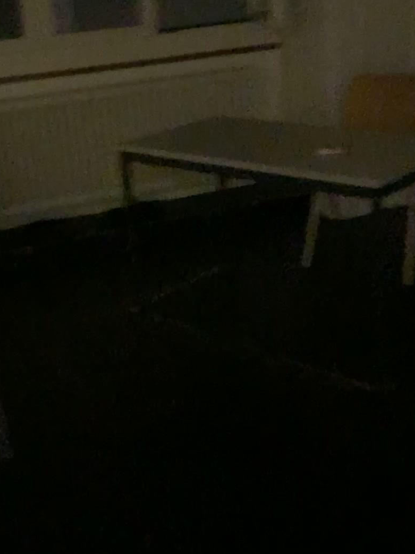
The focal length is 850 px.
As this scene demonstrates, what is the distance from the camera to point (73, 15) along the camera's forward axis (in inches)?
167

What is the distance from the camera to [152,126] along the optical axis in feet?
14.4

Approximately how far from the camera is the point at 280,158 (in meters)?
2.96

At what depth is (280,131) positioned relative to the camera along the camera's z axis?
3.38 metres

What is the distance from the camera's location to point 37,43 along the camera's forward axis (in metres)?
4.21

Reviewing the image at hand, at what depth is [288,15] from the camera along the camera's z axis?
4381 millimetres

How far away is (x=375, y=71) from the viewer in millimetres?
4434

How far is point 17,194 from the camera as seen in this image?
14.0ft
